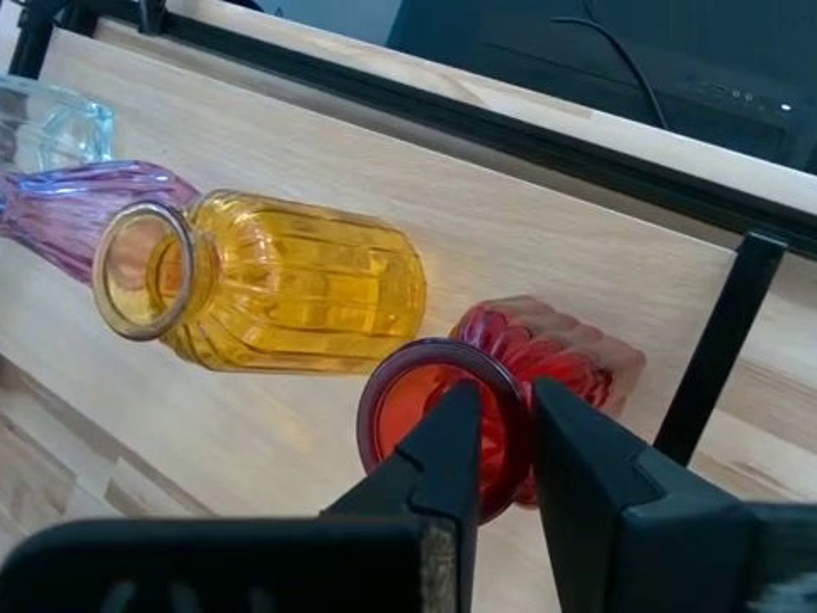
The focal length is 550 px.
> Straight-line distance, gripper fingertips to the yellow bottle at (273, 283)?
Approximately 8.0 cm
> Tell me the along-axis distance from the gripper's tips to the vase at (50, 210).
Approximately 10.8 cm
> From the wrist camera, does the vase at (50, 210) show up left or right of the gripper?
Left
